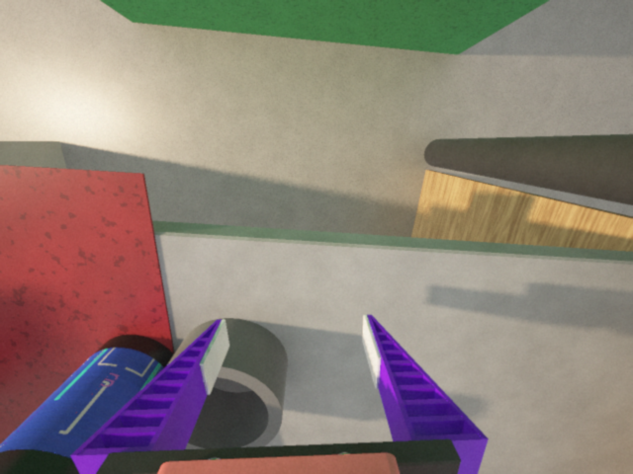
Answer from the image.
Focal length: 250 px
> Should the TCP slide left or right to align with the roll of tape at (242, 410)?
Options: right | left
left
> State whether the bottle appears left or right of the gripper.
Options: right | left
left
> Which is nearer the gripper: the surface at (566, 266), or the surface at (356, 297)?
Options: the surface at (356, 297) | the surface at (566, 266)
the surface at (356, 297)
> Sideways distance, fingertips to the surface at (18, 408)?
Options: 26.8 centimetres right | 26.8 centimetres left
26.8 centimetres left
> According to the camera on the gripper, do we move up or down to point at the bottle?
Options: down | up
down
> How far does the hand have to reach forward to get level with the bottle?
0.6 centimetres.
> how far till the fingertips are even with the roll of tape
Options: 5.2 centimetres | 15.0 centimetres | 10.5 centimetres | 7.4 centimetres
5.2 centimetres
